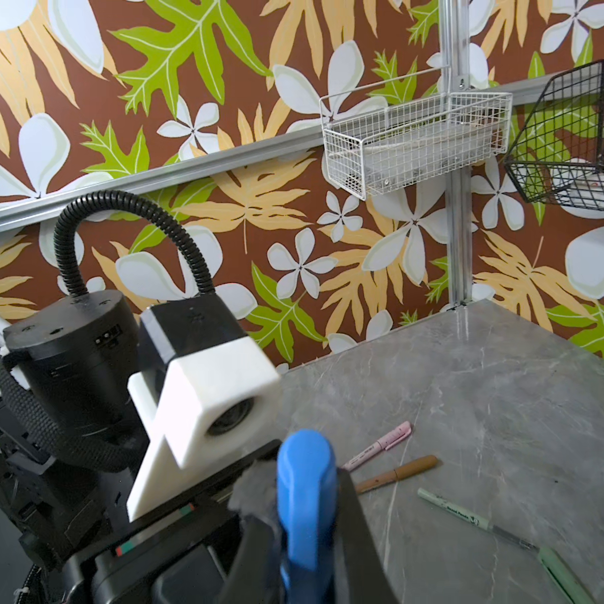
Query: Does a leftward nudge carry the brown pen at pixel (422, 464) away from the centre or toward the centre of the image?
Result: toward the centre
Query: A lid slides in horizontally and hides the green pen at pixel (549, 556) only after hiding the brown pen at pixel (422, 464). From which side of the image does it enter: left or right?
Result: left
Query: Looking at this photo, which side of the blue pen cap at pixel (307, 460) holds the green pen at pixel (549, 556), left or right?
Result: right
Query: To bring the camera into contact with one of the brown pen at pixel (422, 464) or the blue pen cap at pixel (307, 460), which needs less travel?
Result: the blue pen cap
Query: Does the blue pen cap at pixel (307, 460) miss out on being the more distant of it and the brown pen at pixel (422, 464) from the lens?
Result: yes
